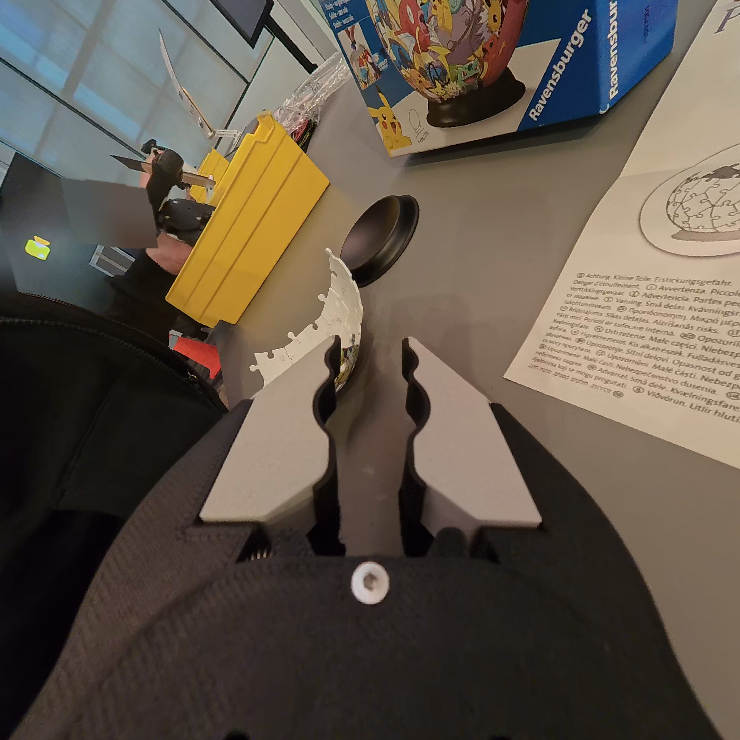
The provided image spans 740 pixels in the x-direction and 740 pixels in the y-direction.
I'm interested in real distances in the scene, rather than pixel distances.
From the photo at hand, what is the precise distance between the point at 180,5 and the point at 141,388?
531.1 centimetres

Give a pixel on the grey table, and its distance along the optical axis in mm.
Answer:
(480, 248), 187 mm

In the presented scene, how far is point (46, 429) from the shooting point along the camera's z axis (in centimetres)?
22.0

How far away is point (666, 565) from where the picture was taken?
0.088 m

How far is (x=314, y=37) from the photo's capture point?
372.8 centimetres

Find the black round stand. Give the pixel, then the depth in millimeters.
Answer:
(380, 240), 250 millimeters

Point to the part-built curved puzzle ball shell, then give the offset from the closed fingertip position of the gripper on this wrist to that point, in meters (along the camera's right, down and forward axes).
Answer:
[340,316], offset (-0.023, -0.026, 0.084)

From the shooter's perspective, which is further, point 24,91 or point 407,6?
point 24,91

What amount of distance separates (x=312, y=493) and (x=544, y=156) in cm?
21.6

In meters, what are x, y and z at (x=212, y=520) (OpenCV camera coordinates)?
(-0.032, 0.030, 0.062)

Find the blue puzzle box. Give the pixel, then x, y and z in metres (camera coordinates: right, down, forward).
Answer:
(500,60), at (0.067, -0.159, 0.160)

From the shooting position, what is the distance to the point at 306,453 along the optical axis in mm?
77

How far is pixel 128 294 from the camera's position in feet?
1.553

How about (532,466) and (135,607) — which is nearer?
(135,607)

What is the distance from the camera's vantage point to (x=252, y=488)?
6.8cm

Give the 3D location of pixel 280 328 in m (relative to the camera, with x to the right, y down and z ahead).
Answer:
(-0.105, -0.049, 0.364)

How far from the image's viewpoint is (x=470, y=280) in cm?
18.3

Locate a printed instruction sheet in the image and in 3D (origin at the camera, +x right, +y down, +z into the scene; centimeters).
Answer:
(640, 300), at (10.2, -2.6, 11.7)

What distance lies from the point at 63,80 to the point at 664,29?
540.8 centimetres

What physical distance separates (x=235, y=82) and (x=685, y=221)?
5376 mm

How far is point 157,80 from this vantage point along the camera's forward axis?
3513mm

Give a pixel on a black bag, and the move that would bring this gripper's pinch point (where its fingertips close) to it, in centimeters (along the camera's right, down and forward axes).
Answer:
(80, 420), offset (-22.1, 5.4, 8.4)

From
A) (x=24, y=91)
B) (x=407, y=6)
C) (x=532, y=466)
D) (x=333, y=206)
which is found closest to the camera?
(x=532, y=466)
